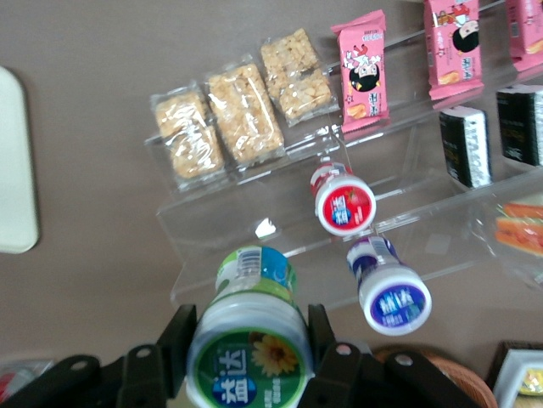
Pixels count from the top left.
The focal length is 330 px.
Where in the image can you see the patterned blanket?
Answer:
Not in frame.
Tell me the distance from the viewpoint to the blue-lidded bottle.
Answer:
10.2 inches.
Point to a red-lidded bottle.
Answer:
(342, 198)
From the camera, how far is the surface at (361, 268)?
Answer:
11.7 inches.
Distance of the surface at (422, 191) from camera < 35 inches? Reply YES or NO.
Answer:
YES.
